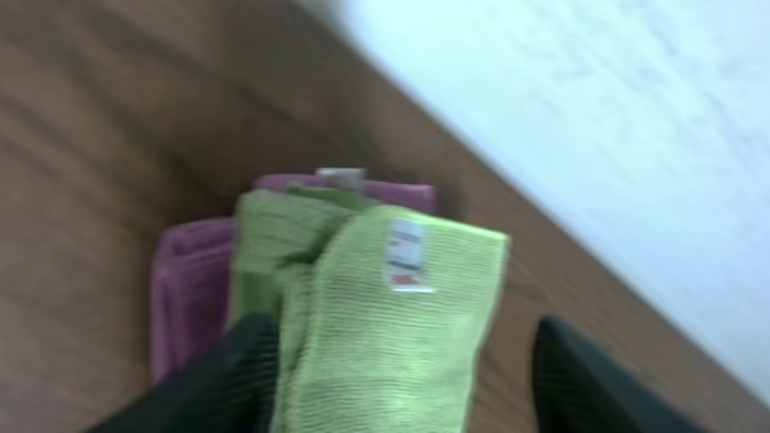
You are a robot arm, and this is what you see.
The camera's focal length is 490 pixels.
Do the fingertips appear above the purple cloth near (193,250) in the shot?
no

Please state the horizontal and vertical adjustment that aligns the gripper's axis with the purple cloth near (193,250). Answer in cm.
9.2 cm to the left; 5.9 cm down

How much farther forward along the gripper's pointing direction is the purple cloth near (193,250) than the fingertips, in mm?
108 mm

